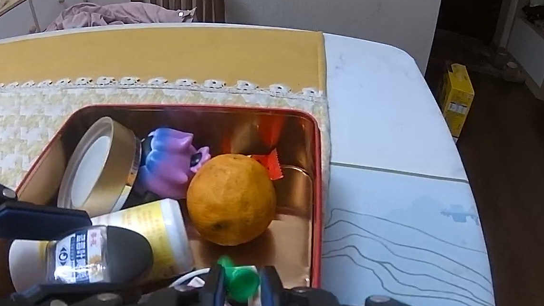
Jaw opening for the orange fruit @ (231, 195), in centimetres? I'd say 5.1cm.
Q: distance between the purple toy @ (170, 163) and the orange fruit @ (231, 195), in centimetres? Estimated: 5.3cm.
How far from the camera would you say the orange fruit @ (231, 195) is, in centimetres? That's 19.3cm.
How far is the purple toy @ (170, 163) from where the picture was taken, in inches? Its depth is about 8.7in.
